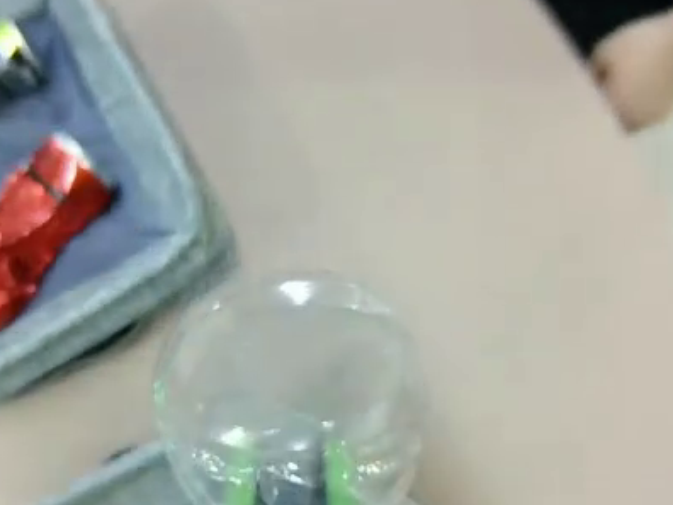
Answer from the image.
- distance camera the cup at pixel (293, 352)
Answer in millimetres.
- 101 mm.
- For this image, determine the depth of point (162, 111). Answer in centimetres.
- The camera is 40.5 cm from point (162, 111).
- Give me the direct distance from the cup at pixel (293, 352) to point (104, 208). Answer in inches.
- My estimate is 12.4 in.
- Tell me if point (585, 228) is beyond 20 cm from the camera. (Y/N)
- Y.
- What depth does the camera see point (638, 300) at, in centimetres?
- Its depth is about 38.4 cm.
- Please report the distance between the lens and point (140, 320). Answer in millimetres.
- About 369 mm from the camera.
